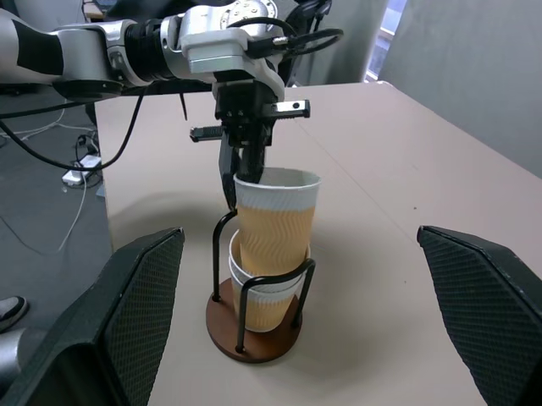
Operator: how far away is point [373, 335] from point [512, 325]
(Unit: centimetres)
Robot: About 31.4 centimetres
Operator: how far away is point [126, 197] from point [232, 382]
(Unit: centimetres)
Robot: About 29.8 centimetres
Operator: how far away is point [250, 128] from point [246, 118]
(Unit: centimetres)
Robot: About 0.9 centimetres
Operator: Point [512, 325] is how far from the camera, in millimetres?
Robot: About 65 millimetres
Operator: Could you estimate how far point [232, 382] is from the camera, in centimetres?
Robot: About 30.8 centimetres
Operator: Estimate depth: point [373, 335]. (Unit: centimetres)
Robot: About 35.1 centimetres
